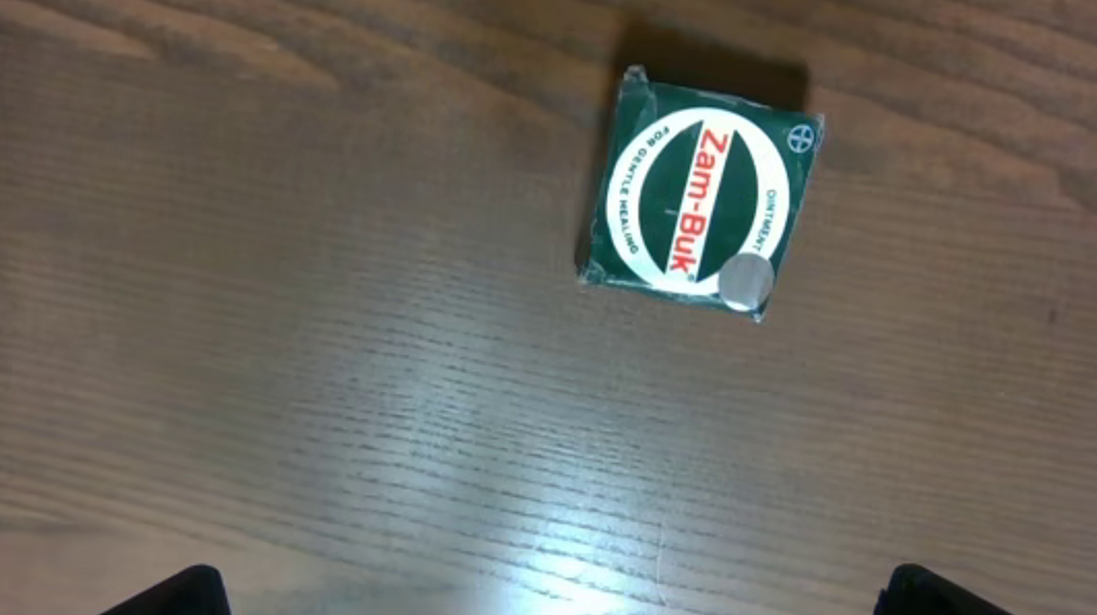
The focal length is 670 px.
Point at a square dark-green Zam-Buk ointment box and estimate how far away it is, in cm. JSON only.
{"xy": [709, 159], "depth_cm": 20.0}
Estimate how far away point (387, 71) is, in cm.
21.7
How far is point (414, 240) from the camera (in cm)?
23.3
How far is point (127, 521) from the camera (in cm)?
26.7
